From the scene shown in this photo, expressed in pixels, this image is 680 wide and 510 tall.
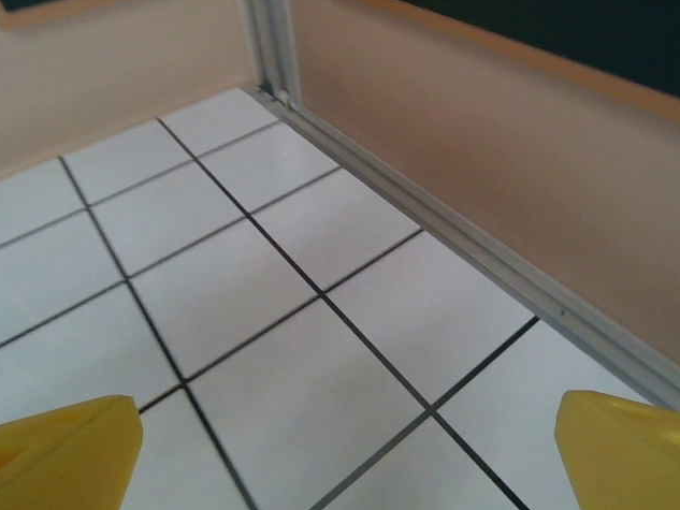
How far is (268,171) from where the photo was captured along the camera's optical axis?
1.225ft

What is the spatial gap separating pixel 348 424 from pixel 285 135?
0.282m

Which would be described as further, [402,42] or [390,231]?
[402,42]

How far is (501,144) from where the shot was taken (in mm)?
313

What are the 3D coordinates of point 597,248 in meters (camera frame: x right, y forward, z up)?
(0.175, 0.287, 0.004)

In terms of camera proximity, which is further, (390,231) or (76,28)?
(76,28)

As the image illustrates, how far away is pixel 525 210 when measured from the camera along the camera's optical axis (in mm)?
318

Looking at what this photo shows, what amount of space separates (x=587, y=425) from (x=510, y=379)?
16.4 cm

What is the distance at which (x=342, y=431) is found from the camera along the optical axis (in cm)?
22.2

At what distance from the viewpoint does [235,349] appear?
25.8 centimetres

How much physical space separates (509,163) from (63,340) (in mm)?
330

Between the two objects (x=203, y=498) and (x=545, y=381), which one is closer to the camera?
(x=203, y=498)

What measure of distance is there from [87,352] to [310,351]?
0.461 feet

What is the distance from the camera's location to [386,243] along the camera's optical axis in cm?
30.9

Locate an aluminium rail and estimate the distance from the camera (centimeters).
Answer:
(478, 257), 30.2 centimeters

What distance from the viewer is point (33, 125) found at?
1.331 ft

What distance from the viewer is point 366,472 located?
208 mm

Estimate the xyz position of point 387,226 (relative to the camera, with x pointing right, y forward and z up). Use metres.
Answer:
(0.036, 0.321, 0.022)
